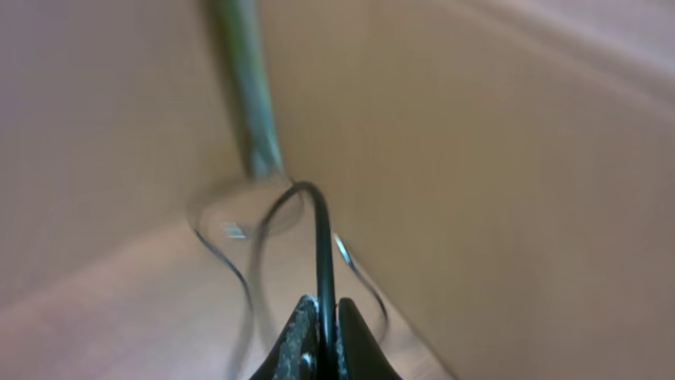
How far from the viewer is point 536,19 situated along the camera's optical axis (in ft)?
0.561

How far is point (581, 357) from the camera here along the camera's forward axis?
24.9cm

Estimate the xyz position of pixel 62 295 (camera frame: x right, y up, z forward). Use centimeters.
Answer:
(-40.4, -15.9, 50.4)

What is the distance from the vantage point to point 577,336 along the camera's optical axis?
9.58 inches

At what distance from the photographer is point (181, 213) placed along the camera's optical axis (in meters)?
0.593

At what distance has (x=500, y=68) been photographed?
19.9 cm

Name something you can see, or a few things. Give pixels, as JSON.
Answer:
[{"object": "thin black cord", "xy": [322, 253]}]

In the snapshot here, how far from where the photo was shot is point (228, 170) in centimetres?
60.3

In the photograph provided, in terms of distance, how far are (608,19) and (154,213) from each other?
602mm

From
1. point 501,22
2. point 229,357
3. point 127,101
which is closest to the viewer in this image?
point 501,22

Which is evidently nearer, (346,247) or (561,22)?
(561,22)

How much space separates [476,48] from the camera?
0.205m

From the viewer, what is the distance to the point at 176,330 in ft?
1.550

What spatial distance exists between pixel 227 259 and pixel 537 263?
0.436 metres

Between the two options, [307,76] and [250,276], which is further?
[250,276]

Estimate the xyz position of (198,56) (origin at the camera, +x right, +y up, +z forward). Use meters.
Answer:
(-0.175, 0.170, 0.440)

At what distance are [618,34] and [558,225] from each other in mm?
114

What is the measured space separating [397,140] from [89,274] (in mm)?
516
